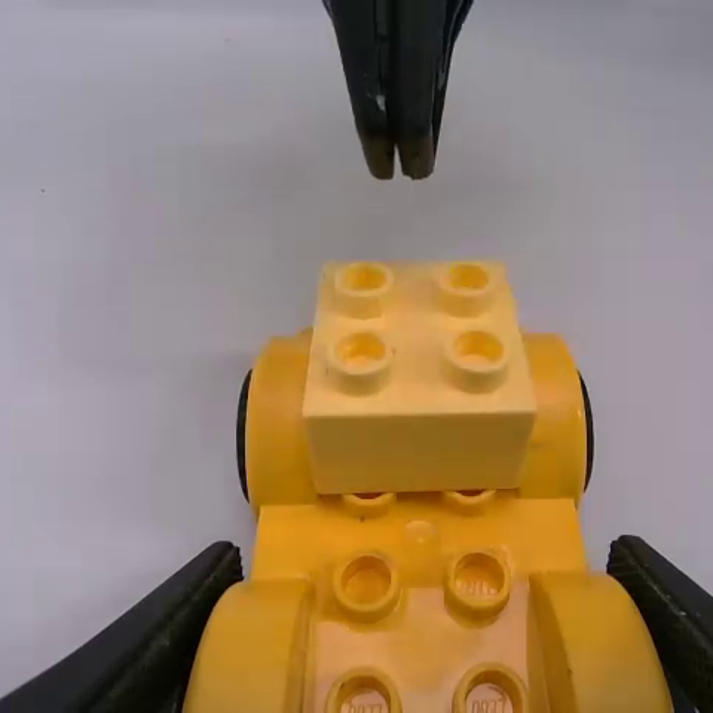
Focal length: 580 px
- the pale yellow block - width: 1.3 inches
